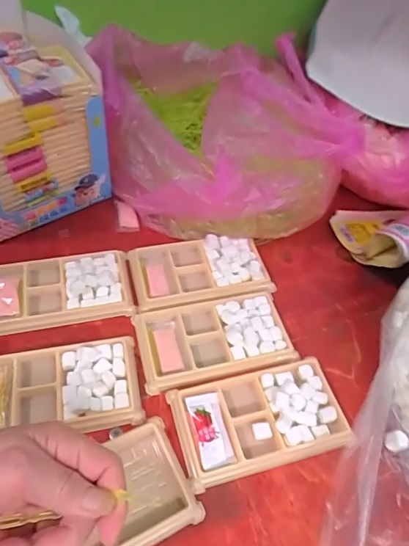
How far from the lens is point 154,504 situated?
0.315 metres

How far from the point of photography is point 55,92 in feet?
1.331

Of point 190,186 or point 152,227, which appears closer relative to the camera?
point 190,186

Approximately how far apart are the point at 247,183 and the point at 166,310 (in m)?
0.147

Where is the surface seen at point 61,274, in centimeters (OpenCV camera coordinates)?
(-14.1, 0.1, 43.3)

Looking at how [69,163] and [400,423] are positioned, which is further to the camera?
[69,163]

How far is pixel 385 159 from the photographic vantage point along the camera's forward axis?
0.443m

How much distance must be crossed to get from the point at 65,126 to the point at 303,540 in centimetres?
41.2

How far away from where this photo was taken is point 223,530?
30.9 cm

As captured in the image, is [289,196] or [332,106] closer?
[289,196]

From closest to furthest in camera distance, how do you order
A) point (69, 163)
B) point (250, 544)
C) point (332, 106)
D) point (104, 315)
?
point (250, 544)
point (104, 315)
point (69, 163)
point (332, 106)

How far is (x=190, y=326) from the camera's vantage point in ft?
1.350

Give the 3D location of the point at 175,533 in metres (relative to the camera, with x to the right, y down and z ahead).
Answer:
(-0.020, 0.182, 0.306)

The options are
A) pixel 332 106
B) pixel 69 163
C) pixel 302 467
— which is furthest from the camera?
pixel 332 106

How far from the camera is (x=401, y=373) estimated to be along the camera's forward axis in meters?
0.360

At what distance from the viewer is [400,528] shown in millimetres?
306

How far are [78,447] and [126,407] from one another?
0.295 feet

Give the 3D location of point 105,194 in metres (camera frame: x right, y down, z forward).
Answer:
(-0.115, -0.091, 0.508)

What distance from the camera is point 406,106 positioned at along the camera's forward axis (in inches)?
23.03

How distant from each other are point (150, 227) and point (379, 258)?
248 millimetres

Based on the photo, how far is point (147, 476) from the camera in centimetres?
32.5

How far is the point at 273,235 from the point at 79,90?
0.806ft

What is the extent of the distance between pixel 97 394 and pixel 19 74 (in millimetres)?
298
